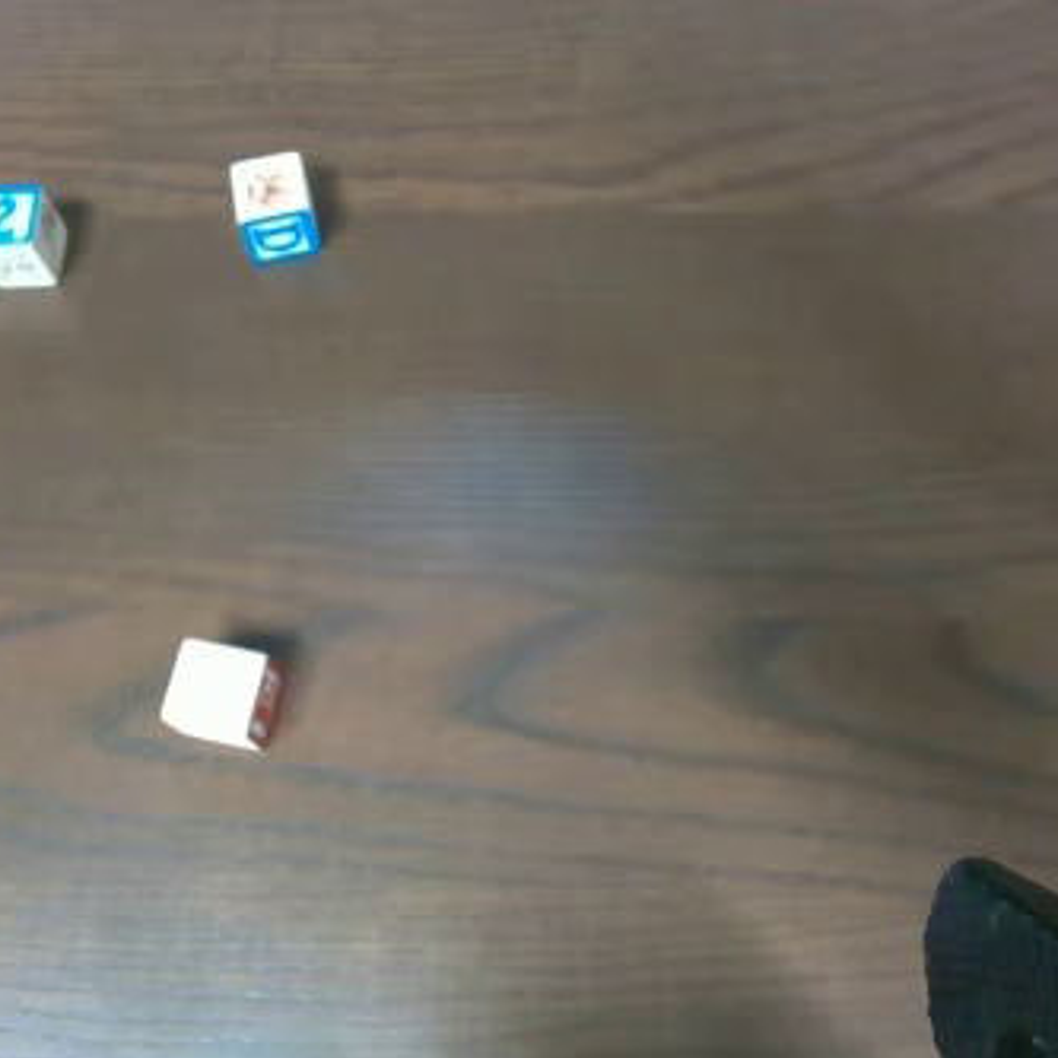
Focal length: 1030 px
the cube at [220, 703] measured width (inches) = 1.5
